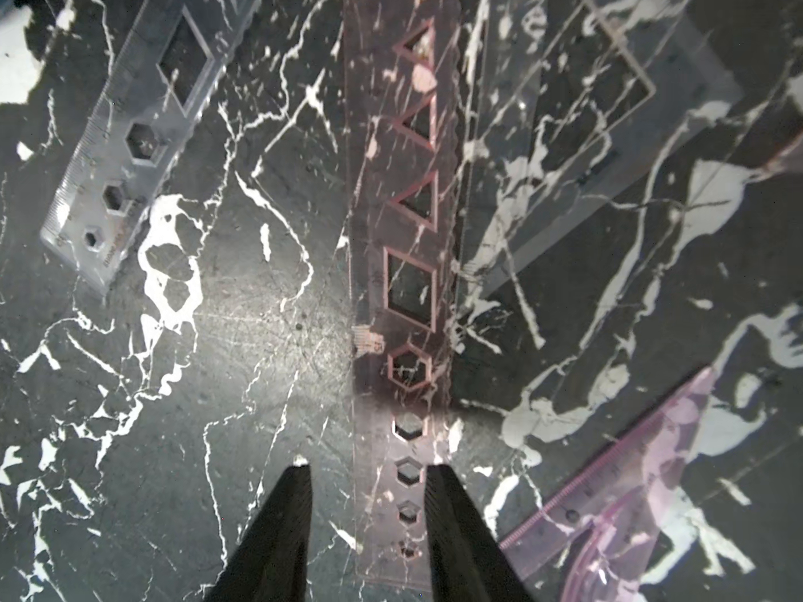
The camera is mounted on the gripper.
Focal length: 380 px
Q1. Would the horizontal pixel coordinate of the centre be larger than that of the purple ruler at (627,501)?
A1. No.

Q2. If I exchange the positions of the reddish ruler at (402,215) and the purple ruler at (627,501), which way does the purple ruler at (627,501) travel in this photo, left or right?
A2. Left.

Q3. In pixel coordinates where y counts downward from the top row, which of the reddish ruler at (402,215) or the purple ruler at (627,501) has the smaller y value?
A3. The reddish ruler.

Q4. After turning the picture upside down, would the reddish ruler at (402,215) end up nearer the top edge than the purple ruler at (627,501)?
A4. No.

